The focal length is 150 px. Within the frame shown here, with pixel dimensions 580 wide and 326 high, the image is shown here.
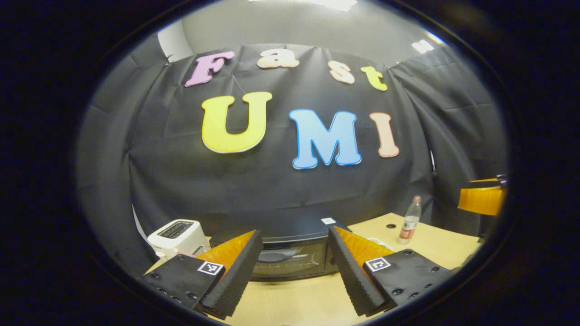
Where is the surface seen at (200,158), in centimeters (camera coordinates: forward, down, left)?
(57.8, -4.0, 41.4)

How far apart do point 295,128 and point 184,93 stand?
72.3 centimetres

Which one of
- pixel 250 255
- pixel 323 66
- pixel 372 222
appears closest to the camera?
pixel 250 255

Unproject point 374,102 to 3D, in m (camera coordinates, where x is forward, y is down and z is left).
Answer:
(0.763, -0.489, -0.563)

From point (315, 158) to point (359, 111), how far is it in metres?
0.442

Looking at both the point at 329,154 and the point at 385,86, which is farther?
the point at 385,86

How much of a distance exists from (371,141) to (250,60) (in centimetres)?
94.9

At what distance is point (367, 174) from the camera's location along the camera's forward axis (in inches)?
27.57

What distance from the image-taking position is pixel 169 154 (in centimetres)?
53.8

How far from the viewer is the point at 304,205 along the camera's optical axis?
2.128 feet

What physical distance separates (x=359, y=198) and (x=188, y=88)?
1.219m

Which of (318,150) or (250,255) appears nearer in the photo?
(250,255)

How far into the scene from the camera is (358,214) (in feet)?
2.248

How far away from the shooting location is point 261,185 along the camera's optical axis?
630 mm

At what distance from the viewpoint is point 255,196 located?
62.5 centimetres

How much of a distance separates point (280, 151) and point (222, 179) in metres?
0.302

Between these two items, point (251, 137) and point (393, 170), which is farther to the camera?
point (393, 170)

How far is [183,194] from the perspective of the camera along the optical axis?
1.839 ft

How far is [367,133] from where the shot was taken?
2.364 feet

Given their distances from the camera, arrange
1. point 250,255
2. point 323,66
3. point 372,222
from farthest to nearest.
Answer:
point 323,66 > point 372,222 > point 250,255

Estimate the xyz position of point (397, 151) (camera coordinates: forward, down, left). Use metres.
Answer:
(0.739, -0.105, -0.685)

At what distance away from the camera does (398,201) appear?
0.730 m

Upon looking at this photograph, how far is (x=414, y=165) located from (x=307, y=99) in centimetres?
90.6
